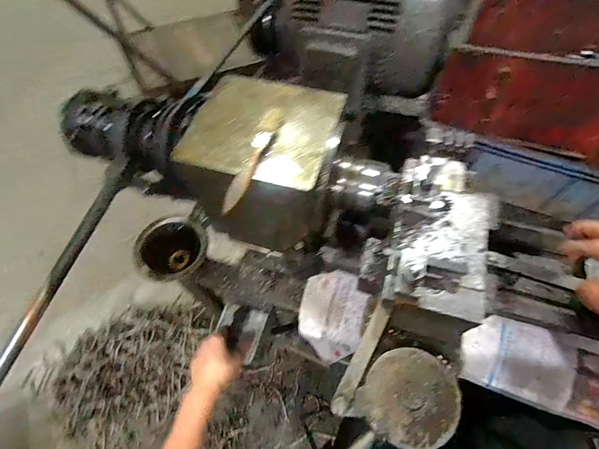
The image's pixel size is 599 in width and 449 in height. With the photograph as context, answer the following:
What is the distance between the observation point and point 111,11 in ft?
6.090

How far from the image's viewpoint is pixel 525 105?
514 millimetres

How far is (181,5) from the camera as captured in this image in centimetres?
194.8

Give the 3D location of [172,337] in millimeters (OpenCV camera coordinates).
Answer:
(-454, 404, 1152)

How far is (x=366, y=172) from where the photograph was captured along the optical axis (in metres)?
0.410

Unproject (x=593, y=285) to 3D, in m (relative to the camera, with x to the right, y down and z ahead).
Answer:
(0.268, 0.056, 0.292)

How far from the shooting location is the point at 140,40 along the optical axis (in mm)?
1992

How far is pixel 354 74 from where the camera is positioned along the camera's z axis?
1.850 ft

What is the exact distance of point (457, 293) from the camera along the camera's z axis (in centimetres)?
38.0

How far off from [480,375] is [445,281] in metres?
0.233

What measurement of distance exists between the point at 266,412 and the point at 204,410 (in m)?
0.803

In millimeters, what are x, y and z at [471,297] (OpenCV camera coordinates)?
(202, 86, 377)

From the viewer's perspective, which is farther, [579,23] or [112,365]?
[112,365]

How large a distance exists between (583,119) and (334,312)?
1.612 ft

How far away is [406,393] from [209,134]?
37.5 cm

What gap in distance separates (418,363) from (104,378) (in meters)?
1.163

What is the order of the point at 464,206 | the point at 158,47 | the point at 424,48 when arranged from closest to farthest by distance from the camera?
the point at 464,206 < the point at 424,48 < the point at 158,47

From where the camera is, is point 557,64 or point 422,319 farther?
point 557,64

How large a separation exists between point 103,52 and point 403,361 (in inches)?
67.14

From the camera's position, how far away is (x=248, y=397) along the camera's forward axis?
113.9 centimetres

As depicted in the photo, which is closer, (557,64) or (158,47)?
(557,64)

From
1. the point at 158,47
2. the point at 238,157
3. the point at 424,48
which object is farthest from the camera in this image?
the point at 158,47

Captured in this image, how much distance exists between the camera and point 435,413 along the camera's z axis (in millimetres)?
345
